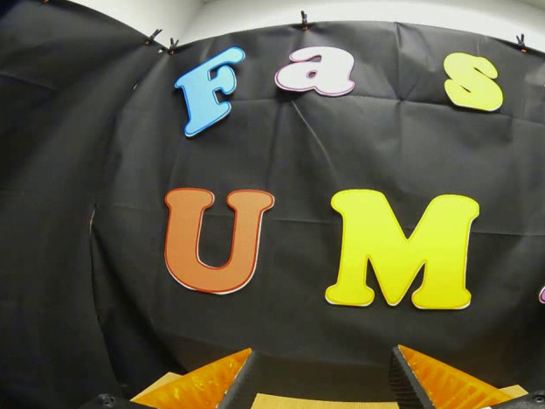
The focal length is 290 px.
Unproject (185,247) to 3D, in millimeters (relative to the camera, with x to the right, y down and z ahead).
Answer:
(-216, 112, 655)

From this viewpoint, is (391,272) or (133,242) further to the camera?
(133,242)

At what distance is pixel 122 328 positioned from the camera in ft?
2.135

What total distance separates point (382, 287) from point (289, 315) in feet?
0.698

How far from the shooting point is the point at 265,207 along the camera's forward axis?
0.633 meters

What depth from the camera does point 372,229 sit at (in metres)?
0.557

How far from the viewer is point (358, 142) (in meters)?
0.609

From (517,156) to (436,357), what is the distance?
61.3 cm

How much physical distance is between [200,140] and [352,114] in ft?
1.299

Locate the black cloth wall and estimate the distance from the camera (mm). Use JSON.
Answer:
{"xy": [384, 153], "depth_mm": 587}

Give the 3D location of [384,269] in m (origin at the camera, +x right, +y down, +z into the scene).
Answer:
(0.231, 0.152, 0.530)

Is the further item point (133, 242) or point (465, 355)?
point (133, 242)

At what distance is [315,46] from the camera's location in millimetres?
716

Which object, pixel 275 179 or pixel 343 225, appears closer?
pixel 343 225

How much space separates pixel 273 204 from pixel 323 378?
47.5 cm

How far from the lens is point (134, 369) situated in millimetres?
631

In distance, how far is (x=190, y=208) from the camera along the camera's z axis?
67.8 cm

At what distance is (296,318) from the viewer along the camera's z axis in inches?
21.88
